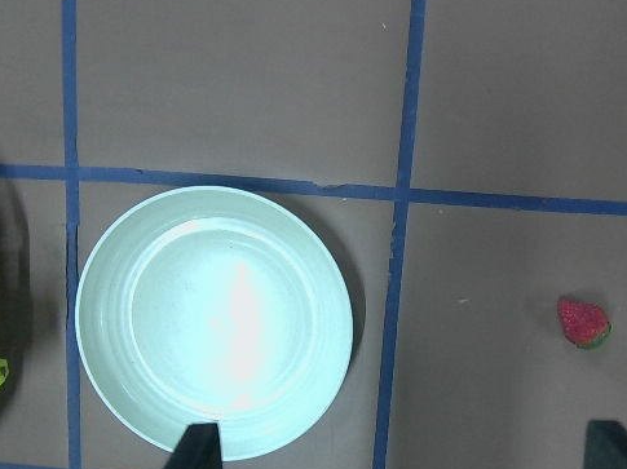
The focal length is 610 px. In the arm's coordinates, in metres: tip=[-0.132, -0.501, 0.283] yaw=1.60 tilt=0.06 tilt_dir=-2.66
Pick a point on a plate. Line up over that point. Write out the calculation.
Plate: pixel (213, 304)
Spot straight below the gripper: (392, 282)
Error right in the picture ~ -0.130 m
Error up in the picture ~ -0.014 m
Picture right, in the arm's axes = (cos(yaw), sin(yaw)) = (cos(1.60), sin(1.60)) = (-0.029, 1.000)
Picture up, in the arm's axes = (-sin(yaw), cos(yaw)) = (-1.000, -0.029)
Move = error right * picture right + error up * picture up = -0.130 * (-0.029, 1.000) + (-0.014) * (-1.000, -0.029) = (0.018, -0.130) m
Target = tip + move = (-0.132, -0.501) + (0.018, -0.130) = (-0.114, -0.631) m
Distance to move = sqrt(0.018**2 + (-0.130)**2) = 0.131 m
Lined up already (within 0.02 m)? 0.131 >= 0.02, so no
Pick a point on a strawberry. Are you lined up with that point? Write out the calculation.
Strawberry: pixel (584, 322)
Spot straight below the gripper: (392, 282)
Error right in the picture ~ 0.129 m
Error up in the picture ~ -0.026 m
Picture right, in the arm's axes = (cos(yaw), sin(yaw)) = (cos(1.60), sin(1.60)) = (-0.029, 1.000)
Picture up, in the arm's axes = (-sin(yaw), cos(yaw)) = (-1.000, -0.029)
Move = error right * picture right + error up * picture up = 0.129 * (-0.029, 1.000) + (-0.026) * (-1.000, -0.029) = (0.022, 0.130) m
Target = tip + move = (-0.132, -0.501) + (0.022, 0.130) = (-0.110, -0.371) m
Distance to move = sqrt(0.022**2 + 0.130**2) = 0.132 m
Lined up (within 0.02 m)? 0.132 >= 0.02, so no
